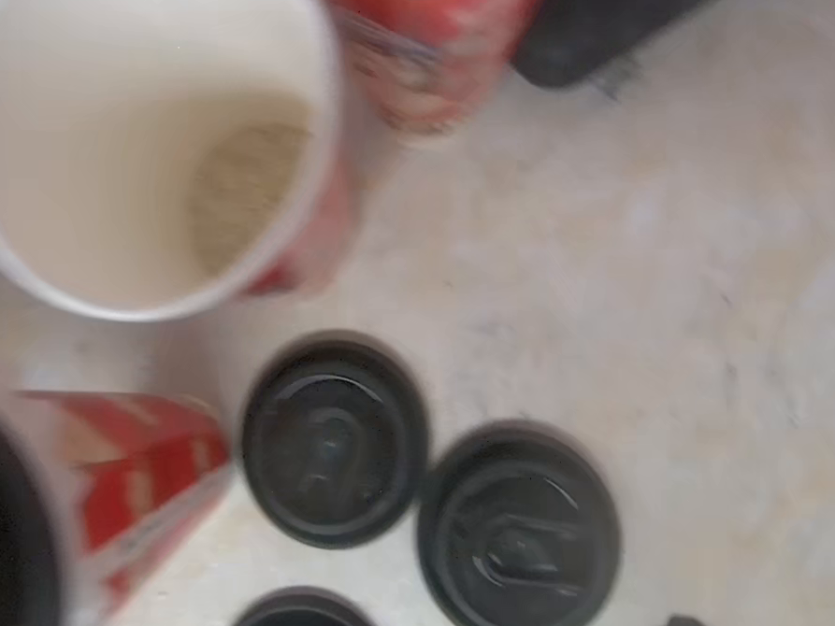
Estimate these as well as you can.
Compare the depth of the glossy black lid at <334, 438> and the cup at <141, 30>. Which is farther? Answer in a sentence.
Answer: The glossy black lid is further away.
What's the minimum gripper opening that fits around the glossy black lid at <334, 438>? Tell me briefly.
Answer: 84 millimeters
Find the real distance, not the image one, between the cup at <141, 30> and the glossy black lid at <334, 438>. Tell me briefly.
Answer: Roughly 170 millimeters in a straight line.
